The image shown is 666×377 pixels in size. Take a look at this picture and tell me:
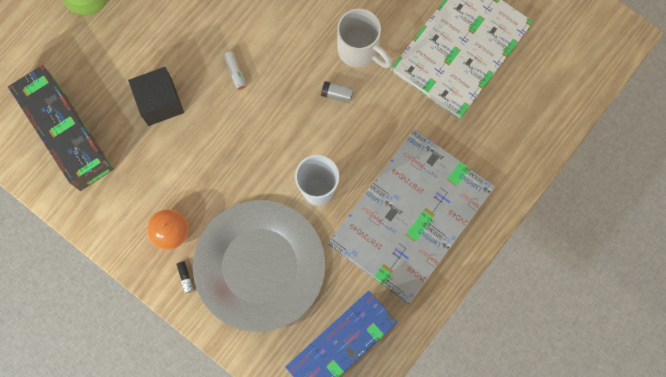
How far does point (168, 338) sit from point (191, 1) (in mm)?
960

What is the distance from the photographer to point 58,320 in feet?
7.38

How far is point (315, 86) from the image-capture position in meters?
1.55

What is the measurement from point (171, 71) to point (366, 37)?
33.7 cm

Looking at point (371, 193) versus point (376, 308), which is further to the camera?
point (371, 193)

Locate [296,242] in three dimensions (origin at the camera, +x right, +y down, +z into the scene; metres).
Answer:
(-0.059, 0.087, 1.489)

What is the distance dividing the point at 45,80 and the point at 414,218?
639 millimetres

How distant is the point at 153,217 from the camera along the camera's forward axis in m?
1.46

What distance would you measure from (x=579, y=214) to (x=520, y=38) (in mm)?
867

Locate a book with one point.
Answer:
[411,216]

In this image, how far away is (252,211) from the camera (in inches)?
58.89

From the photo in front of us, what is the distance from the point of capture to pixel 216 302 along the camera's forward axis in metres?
1.47

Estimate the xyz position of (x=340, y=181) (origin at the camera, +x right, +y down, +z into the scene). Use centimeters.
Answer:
(1.2, -1.2, 151.8)

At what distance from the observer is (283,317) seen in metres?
1.46

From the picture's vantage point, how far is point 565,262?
89.39 inches

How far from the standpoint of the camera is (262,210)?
4.908 feet
